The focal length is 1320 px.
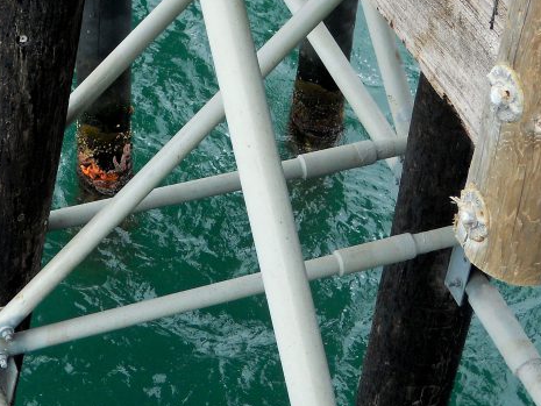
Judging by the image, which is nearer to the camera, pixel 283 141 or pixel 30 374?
pixel 30 374

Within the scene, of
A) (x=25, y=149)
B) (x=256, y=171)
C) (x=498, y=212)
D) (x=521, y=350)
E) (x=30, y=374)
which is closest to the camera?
(x=498, y=212)

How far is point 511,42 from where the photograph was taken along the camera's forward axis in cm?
157

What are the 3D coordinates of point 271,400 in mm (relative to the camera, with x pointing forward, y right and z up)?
(7294, 4, -1077)

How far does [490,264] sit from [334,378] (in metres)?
5.78

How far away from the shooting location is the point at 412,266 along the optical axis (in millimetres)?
4243

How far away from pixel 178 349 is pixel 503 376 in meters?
1.85

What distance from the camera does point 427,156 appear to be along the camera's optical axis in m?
4.16

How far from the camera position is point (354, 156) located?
4.48 metres

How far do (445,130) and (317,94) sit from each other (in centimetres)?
431

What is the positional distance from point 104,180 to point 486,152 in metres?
6.37

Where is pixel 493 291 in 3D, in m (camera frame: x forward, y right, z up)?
(4.11, 0.68, -0.27)

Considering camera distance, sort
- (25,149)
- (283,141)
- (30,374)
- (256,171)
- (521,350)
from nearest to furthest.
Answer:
(256,171)
(25,149)
(521,350)
(30,374)
(283,141)

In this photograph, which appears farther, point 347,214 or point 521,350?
point 347,214

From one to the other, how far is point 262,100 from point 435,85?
81cm

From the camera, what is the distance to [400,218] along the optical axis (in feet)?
14.2

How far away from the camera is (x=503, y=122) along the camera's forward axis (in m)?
1.59

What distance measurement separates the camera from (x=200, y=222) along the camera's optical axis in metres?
8.11

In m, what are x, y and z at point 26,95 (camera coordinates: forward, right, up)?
(3.18, -0.59, 0.26)

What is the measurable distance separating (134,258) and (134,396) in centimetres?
92

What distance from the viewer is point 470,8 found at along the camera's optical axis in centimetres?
183

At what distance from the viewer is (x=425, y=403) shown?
467 cm

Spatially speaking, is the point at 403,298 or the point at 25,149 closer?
the point at 25,149
